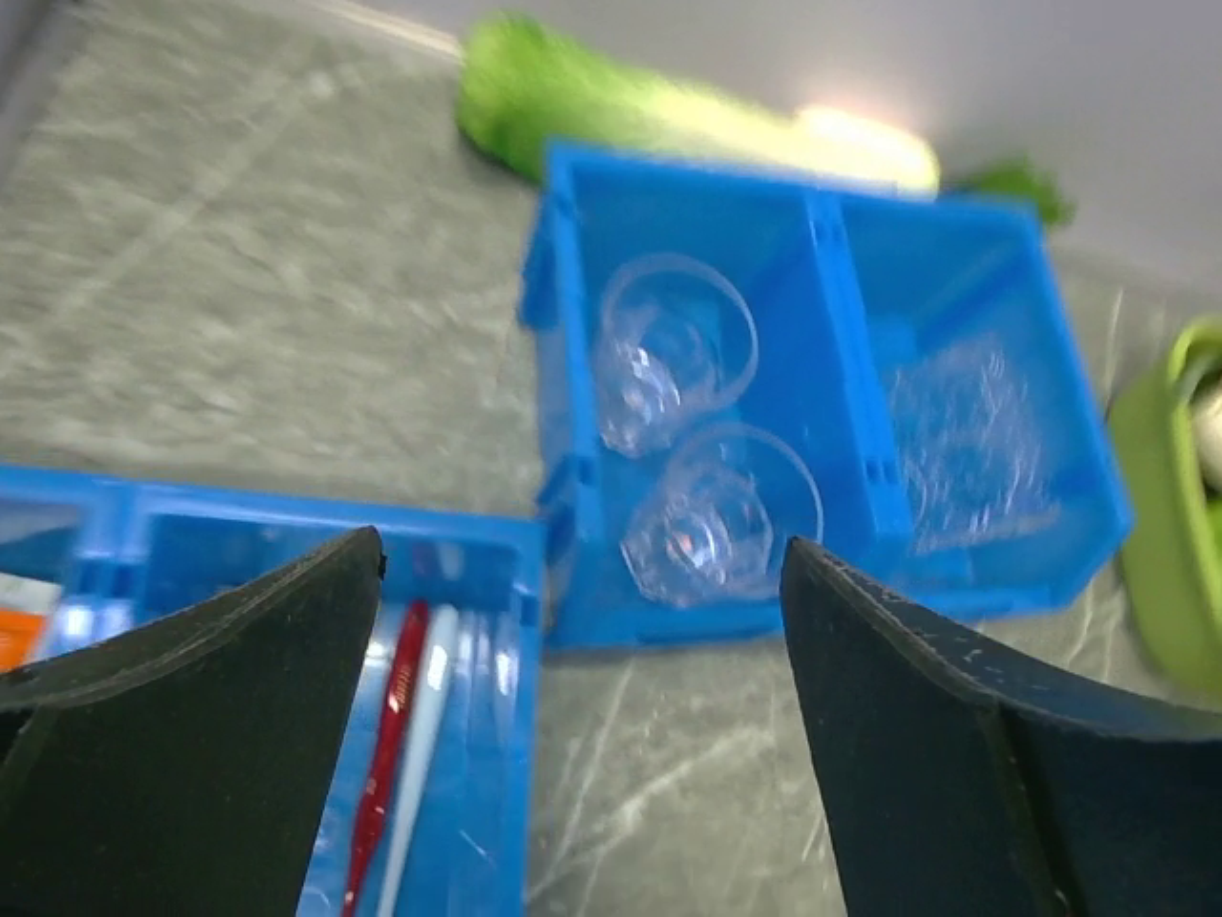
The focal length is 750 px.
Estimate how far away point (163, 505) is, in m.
0.264
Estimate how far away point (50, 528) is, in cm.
28.0
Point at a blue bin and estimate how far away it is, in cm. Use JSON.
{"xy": [1003, 449], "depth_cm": 37.3}
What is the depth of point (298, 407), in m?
0.404
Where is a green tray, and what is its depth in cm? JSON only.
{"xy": [1169, 554], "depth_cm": 47.5}
